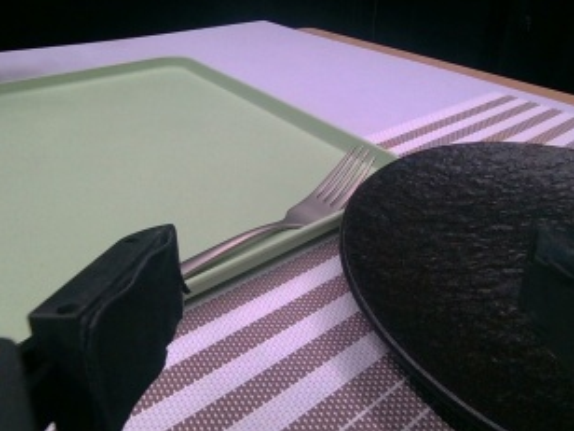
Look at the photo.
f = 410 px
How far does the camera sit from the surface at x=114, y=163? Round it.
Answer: 29 centimeters
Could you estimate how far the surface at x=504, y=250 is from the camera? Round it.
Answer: 18 centimeters
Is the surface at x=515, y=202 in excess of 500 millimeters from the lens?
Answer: no
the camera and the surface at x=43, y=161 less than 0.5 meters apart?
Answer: yes
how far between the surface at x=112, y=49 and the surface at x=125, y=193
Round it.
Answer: 42 centimeters
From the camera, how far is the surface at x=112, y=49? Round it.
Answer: 58 centimeters
